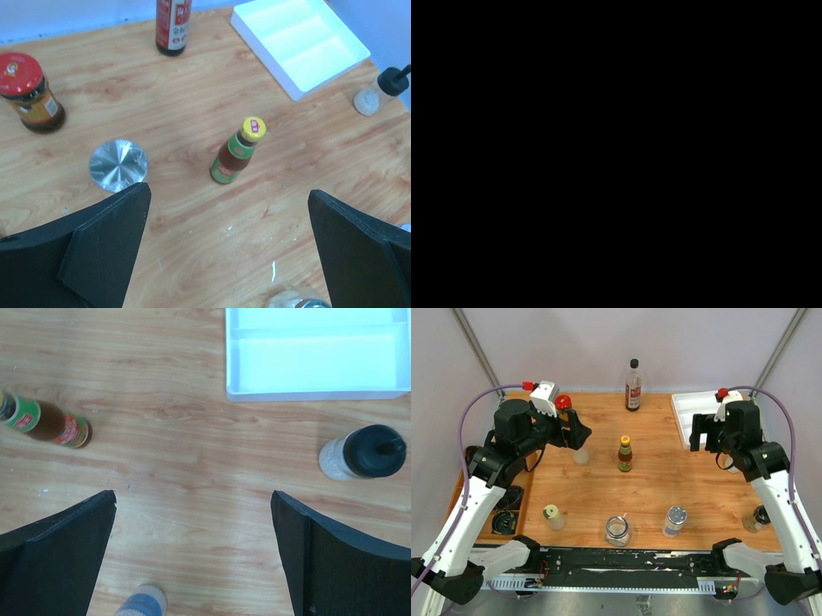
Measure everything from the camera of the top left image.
(1) checking depth order, pixel column 208, row 244 or pixel column 291, row 170 nearer the camera?
(A) pixel column 291, row 170 (B) pixel column 208, row 244
Solution: B
(2) The table at column 228, row 193 is how far from the camera?
(A) 52 centimeters (B) 25 centimeters (C) 36 centimeters
Solution: A
(3) How far does pixel column 259, row 200 lie from the point of view of this shot?
(A) 52 centimeters (B) 97 centimeters (C) 181 centimeters (D) 338 centimeters
Solution: A
(4) how far away is pixel column 327, row 266 from the camera in this shot
(A) 42 centimeters (B) 11 centimeters (C) 81 centimeters (D) 22 centimeters
Solution: B
(5) Camera-to-pixel column 72, row 220 range?
(A) 21 centimeters (B) 45 centimeters (C) 10 centimeters
Solution: C
(6) Range to pixel column 55, row 137?
(A) 50 centimeters (B) 34 centimeters
Solution: A
(7) Is the separation between pixel column 155, row 211 and the camera under 100 centimeters?
(A) No (B) Yes
Solution: B
